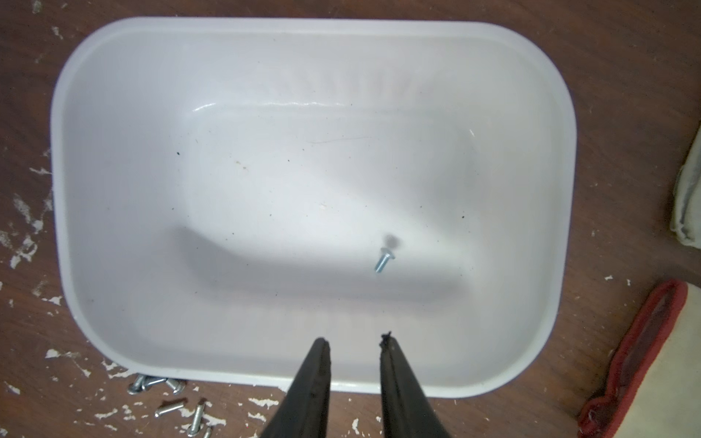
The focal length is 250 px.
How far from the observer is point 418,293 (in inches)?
7.17

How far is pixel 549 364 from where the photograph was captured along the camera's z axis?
185 millimetres

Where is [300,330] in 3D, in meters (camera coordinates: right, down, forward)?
(-0.038, 0.078, 0.189)

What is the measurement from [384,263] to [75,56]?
7.60 inches

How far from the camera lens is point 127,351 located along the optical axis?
0.14 meters

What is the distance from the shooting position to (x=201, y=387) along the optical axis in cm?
20.4

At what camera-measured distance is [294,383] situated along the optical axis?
7.5 centimetres

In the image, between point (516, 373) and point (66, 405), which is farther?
point (66, 405)

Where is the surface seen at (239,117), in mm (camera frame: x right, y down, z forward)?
(-77, -66, 171)

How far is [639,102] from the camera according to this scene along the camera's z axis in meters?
0.16

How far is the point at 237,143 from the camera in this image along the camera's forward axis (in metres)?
0.17

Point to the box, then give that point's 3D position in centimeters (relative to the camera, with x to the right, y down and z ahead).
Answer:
(304,24), at (-2.1, -8.3, 11.1)

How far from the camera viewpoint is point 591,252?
174 millimetres

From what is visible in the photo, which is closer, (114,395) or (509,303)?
(509,303)

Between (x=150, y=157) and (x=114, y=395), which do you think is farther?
(x=114, y=395)

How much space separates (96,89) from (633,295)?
0.35 m

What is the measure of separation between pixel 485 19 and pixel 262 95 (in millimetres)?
157

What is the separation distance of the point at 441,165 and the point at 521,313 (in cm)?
9.4
